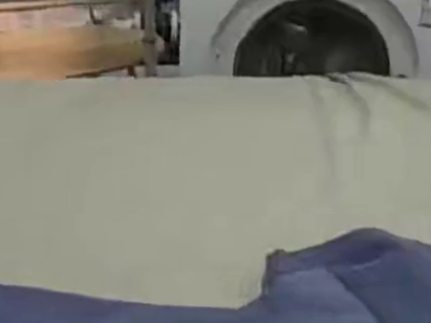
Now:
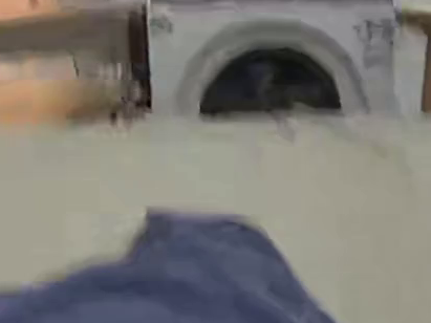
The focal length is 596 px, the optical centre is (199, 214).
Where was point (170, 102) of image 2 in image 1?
[202, 54]
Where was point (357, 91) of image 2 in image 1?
[410, 53]
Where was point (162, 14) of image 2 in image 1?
out of view
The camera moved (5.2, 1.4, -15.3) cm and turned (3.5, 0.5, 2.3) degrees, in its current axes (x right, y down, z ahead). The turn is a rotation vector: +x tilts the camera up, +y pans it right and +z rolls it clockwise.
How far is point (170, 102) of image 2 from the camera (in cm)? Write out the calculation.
Match in image 1: (202, 54)
Lens distortion: small
Corrected for the turn = (202, 54) rotated by (-3.5, -0.5, -2.3) degrees = (191, 93)
Parallax in x = 191 - 170 = 21 px
Pixels from centre = 191 - 199 = -8 px
Depth = (focal length * move right - pixels from centre * move ahead) / parallax = (596 * 5.2 - (-8) * (-15.3)) / 21 = (3099.2 - 122.4) / 21 = 2976.8 / 21 = 141.8 cm
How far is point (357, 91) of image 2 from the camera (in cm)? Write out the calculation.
Match in image 1: (410, 53)
Lens distortion: too large to triangulate
Depth ~ 140.0 cm
